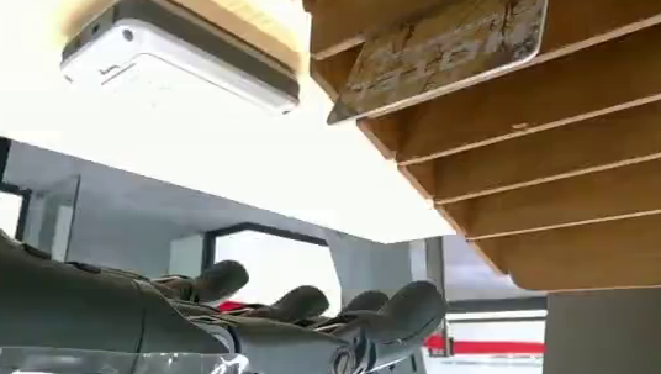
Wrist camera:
Operator: How far away does the spot at (324, 36) sit from the point where this was shot?
Robot: 16.3 centimeters
Operator: How far is the patterned card near (444, 47) from where the picture was taken?
Robot: 12.3 centimeters
Operator: Has the spot at (227, 25) got more than 60 centimeters of space between it and the camera?
Robot: no
Operator: depth of the spot at (628, 180)
Robot: 17.8 centimeters
Operator: How far apart are the spot at (244, 29) and the patterned card near (444, 47) in real space, point to point?
Robot: 18.5 centimeters
Operator: Can you estimate how far the spot at (628, 180) is from the spot at (227, 25)?
Robot: 20.3 centimeters
Operator: How much farther off is the spot at (233, 31) than the spot at (450, 130)?
Robot: 11.0 centimeters
